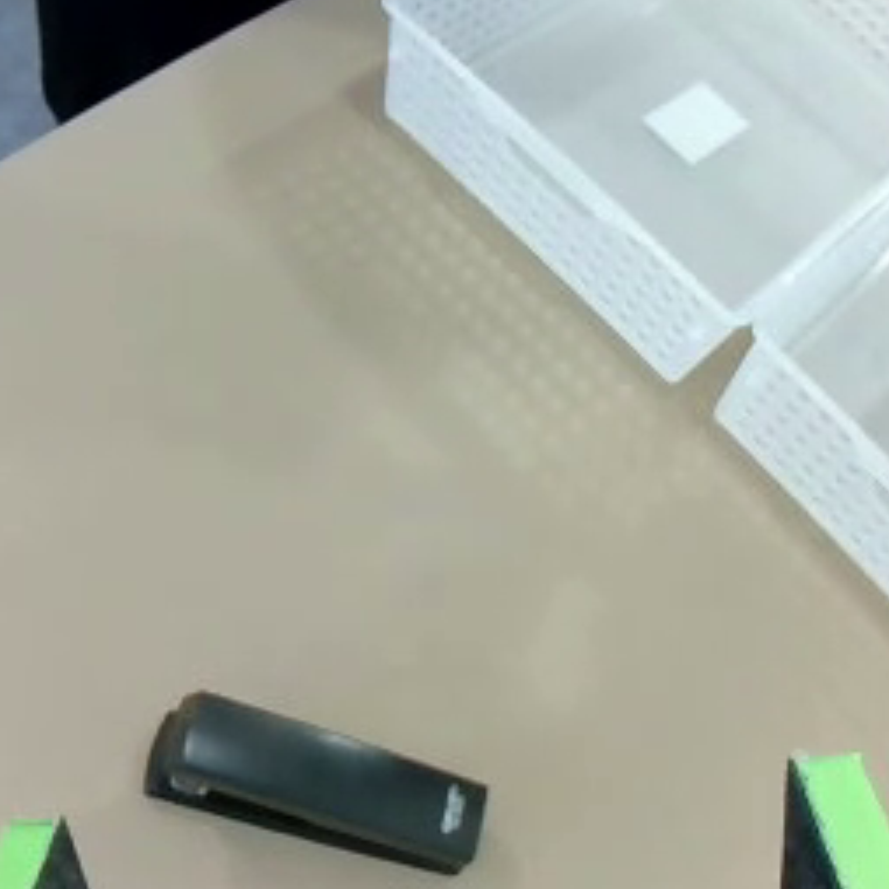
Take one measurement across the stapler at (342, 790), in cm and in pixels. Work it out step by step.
Physical size ≈ 11.6 cm
Endpoints: (157, 738), (480, 829)
Apparent size = sqrt((480 - 157)^2 + (829 - 738)^2) = 336 px
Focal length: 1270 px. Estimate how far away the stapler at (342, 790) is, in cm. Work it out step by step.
Depth = focal length * physical size / apparent size = 1270 * 11.6 / 336 = 43.8 cm
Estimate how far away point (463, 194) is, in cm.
58.5
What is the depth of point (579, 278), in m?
0.560
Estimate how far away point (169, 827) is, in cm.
44.7
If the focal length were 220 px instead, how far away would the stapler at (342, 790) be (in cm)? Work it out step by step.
Depth = focal length * physical size / apparent size = 220 * 11.6 / 336 = 7.6 cm
